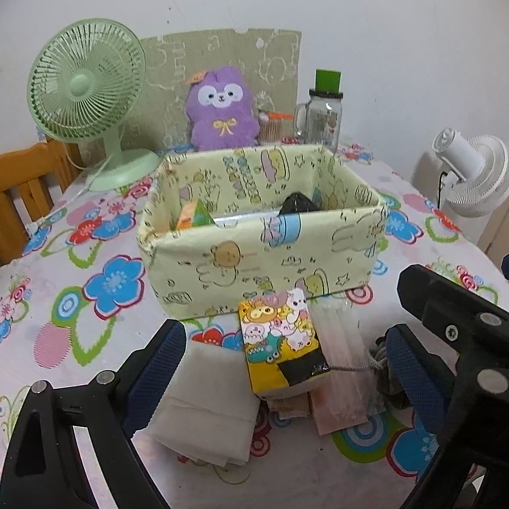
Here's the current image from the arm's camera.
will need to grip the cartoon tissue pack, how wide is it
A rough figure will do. 5cm
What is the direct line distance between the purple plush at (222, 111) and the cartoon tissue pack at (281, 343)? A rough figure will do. 45cm
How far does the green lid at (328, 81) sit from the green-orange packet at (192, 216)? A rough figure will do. 41cm
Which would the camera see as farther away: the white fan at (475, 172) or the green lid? the white fan
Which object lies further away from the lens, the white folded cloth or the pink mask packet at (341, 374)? the pink mask packet
